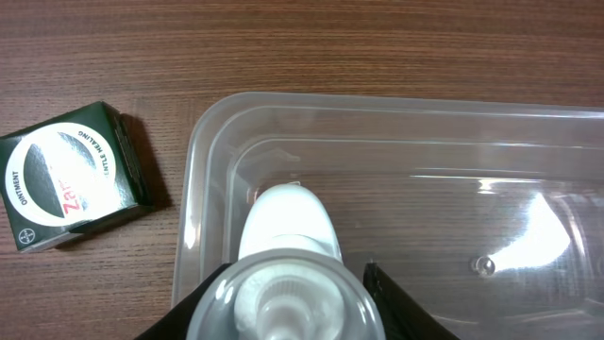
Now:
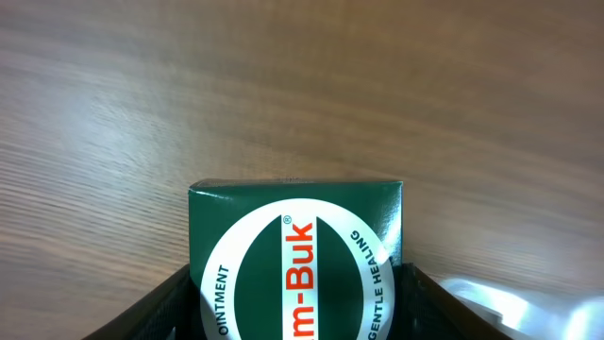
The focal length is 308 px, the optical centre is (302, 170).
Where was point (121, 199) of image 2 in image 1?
out of view
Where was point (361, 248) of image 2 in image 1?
moved
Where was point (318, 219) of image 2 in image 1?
moved
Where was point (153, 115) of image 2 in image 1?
out of view
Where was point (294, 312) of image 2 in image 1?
moved
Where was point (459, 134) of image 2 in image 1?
[259, 31]
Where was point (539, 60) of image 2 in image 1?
out of view
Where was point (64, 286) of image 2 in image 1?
out of view
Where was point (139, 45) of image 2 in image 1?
out of view
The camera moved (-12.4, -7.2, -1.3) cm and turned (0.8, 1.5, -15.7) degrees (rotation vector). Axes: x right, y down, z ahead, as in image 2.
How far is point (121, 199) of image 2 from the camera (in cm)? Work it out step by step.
Match in image 1: out of view, so can't triangulate
Estimated depth ~ 18.6 cm
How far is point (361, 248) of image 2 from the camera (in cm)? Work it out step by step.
Match in image 1: it moved, so can't triangulate
Estimated depth ~ 8.7 cm
